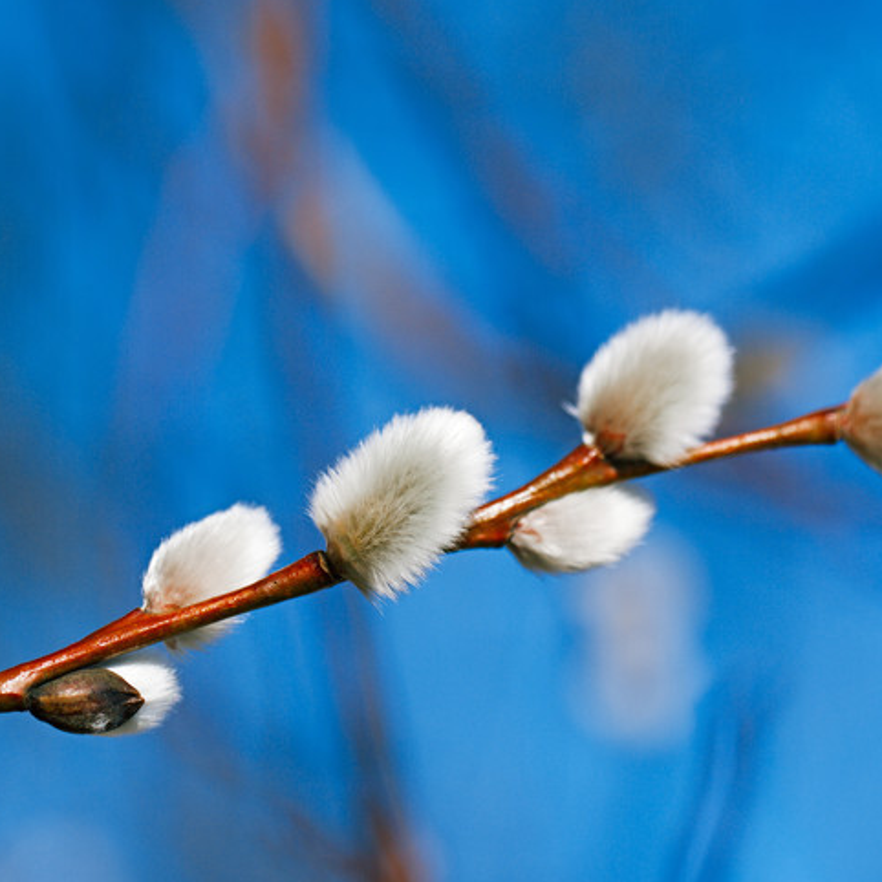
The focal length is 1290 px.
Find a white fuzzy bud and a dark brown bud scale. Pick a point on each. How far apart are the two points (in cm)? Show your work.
White fuzzy bud: at (401, 498), depth ≈ 10.4 cm
Dark brown bud scale: at (85, 701), depth ≈ 9.9 cm
Difference in the image plane ≈ 2.9 cm
Depth difference = 10.4 - 9.9 = 0.5 cm
Distance = √(difference in the image plane² + depth difference²) = √(2.9² + 0.5²) = 2.9 cm
